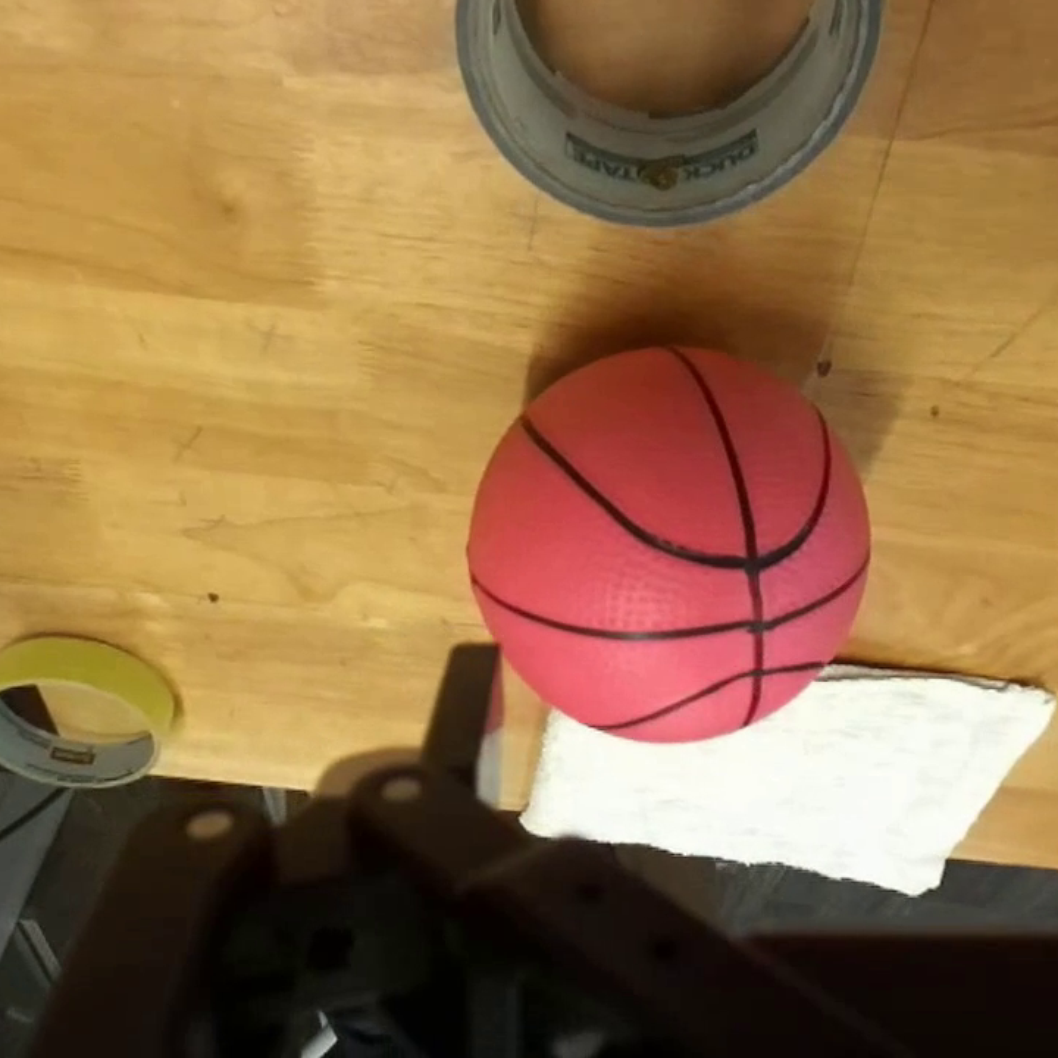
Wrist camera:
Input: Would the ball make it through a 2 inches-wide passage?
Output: No
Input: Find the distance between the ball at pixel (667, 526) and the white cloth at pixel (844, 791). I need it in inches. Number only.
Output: 11.2
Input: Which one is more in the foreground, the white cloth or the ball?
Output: ball
